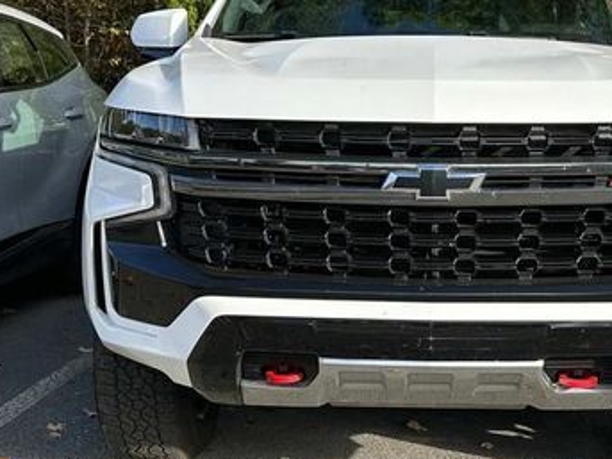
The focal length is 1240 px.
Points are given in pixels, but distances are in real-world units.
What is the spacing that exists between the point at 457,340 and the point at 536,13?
1.85 m

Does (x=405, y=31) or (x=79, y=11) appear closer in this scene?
(x=405, y=31)

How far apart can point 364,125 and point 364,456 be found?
1.48 m

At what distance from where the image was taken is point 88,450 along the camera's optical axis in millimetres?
4588

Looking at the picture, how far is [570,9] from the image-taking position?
4.90 meters

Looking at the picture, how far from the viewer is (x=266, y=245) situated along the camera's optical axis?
3639 mm

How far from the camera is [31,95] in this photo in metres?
6.60

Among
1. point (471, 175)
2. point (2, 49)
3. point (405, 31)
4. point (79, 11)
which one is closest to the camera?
point (471, 175)

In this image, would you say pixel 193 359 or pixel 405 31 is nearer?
pixel 193 359

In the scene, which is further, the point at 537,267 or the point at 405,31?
the point at 405,31

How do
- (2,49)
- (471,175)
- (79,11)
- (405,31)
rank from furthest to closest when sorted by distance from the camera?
(79,11), (2,49), (405,31), (471,175)

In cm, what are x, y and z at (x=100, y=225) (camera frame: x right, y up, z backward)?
(-62, 1, -381)

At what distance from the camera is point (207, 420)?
4487 millimetres

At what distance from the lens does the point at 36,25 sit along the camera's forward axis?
7.11 metres

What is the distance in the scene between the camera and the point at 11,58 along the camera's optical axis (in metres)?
6.58

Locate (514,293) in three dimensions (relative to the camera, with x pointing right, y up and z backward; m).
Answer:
(0.60, -0.18, -3.51)

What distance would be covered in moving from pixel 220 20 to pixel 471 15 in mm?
1013

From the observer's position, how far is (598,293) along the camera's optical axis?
11.5 feet

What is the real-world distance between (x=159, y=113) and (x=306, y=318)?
0.78 meters

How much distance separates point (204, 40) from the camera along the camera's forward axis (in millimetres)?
4723

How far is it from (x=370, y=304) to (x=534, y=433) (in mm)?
1501

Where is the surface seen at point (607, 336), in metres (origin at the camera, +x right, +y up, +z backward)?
(0.86, -0.31, -3.48)

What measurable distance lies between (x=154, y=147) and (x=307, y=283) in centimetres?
64
